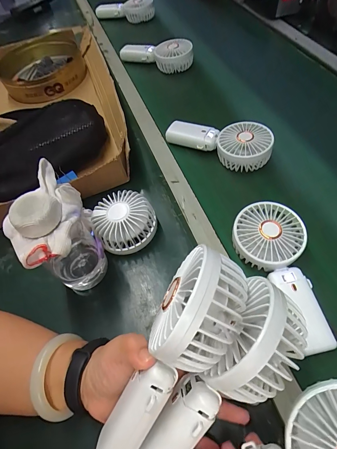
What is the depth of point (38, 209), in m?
0.258
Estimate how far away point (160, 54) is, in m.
0.649
